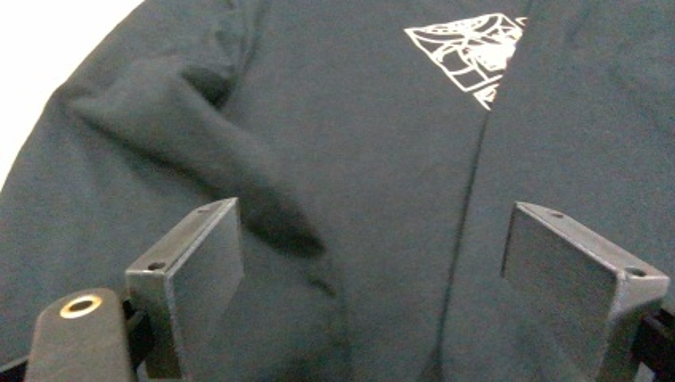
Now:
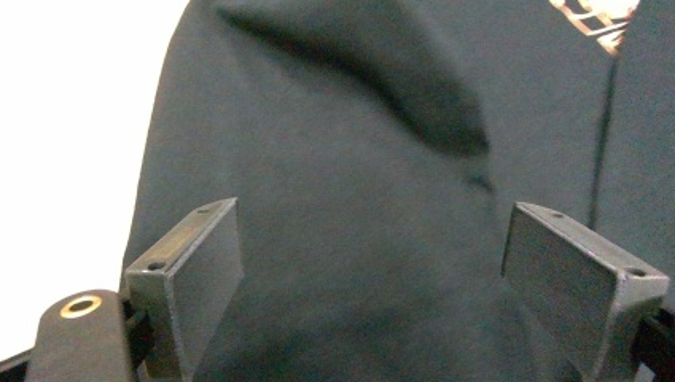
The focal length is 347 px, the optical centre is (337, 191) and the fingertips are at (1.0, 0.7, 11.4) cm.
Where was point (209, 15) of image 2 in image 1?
[67, 115]
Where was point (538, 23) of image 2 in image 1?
[412, 84]
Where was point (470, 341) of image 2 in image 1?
out of view
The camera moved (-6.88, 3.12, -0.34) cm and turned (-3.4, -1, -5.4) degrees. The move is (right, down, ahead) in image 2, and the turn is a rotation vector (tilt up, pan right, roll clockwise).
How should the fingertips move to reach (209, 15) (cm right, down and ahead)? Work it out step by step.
Same point in image 1: (67, 115)
Lens distortion: small
With the camera's turn undone = (67, 115) rotated by (3.4, 1, 5.4) degrees = (81, 69)
Shift in x = 81 - 209 = -128 px
Pixels from centre = 81 - 337 = -256 px
Depth = (focal length * move right - pixels from centre * move ahead) / shift = (347 * (-6.88) - (-256) * (-0.34)) / (-128) = (-2387.36 - 87.04) / (-128) = -2474.4 / (-128) = 19.3 cm
Right of the camera ≈ -7.2 cm
Down from the camera ≈ -9.9 cm
Offset = (right, down, depth) - fingertips = (-7.2, -9.9, 19.3) - (1.0, 0.7, 11.4) = (-8.2, -10.6, 7.9) cm
Between the fingers? no
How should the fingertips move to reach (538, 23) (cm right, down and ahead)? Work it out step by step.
Same point in image 1: (412, 84)
Lens distortion: small
With the camera's turn undone = (412, 84) rotated by (3.4, 1, 5.4) degrees = (431, 69)
Shift in x = 431 - 538 = -107 px
Pixels from centre = 431 - 337 = 94 px
Depth = (focal length * move right - pixels from centre * move ahead) / shift = (347 * (-6.88) - 94 * (-0.34)) / (-107) = (-2387.36 - (-31.96)) / (-107) = -2355.4 / (-107) = 22.0 cm
Right of the camera ≈ 12.9 cm
Down from the camera ≈ -10.9 cm
Offset = (right, down, depth) - fingertips = (12.9, -10.9, 22.0) - (1.0, 0.7, 11.4) = (11.9, -11.6, 10.6) cm
Between the fingers? no
